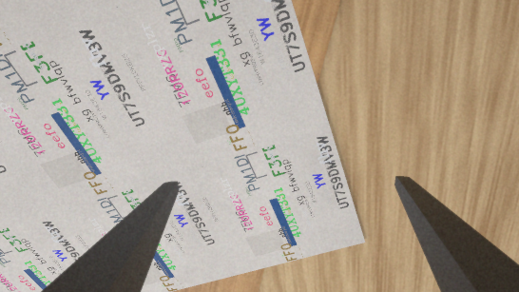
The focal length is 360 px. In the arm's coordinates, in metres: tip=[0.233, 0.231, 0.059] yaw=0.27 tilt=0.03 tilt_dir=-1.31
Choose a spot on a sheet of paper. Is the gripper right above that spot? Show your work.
Sheet of paper: at (144, 108)
Spot straight below the gripper: (284, 119)
Gap right in the image ≈ -0.070 m
Gap up in the image ≈ 0.007 m
Image right, in the arm's axes = (cos(yaw), sin(yaw)) = (cos(0.27), sin(0.27)) = (0.964, 0.267)
Image up, in the arm's axes = (-sin(yaw), cos(yaw)) = (-0.267, 0.964)
Move = gap right × image right + gap up × image up = -0.070 × (0.964, 0.267) + 0.007 × (-0.267, 0.964) = (-0.069, -0.012) m
New position = tip + move = (0.233, 0.231) + (-0.069, -0.012) = (0.164, 0.219) m
Length of the move = √((-0.069)² + (-0.012)²) = 0.070 m
Lined up (within 0.02 m)? 0.070 ≥ 0.02, so no
